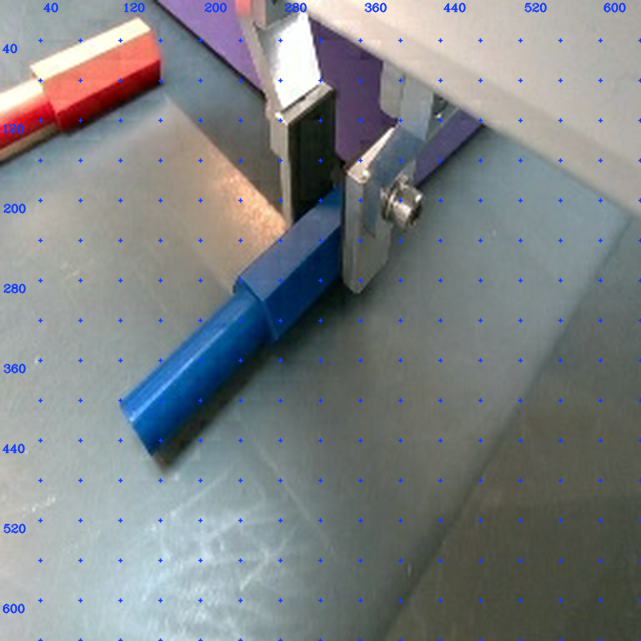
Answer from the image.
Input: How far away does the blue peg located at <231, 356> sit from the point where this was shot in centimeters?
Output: 13 cm
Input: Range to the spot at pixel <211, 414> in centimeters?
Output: 13 cm
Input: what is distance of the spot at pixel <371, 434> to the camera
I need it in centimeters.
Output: 13 cm
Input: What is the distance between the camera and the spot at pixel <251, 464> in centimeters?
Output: 12 cm
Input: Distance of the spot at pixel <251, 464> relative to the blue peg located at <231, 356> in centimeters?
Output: 3 cm
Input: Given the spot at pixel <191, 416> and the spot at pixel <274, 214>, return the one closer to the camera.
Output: the spot at pixel <191, 416>
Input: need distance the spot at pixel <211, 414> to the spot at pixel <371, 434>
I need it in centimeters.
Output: 5 cm
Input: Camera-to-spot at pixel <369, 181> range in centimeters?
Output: 12 cm
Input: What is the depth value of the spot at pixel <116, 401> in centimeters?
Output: 13 cm
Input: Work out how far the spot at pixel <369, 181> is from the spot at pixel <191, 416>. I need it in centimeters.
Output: 8 cm
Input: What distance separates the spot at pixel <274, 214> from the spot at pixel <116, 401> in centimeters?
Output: 8 cm
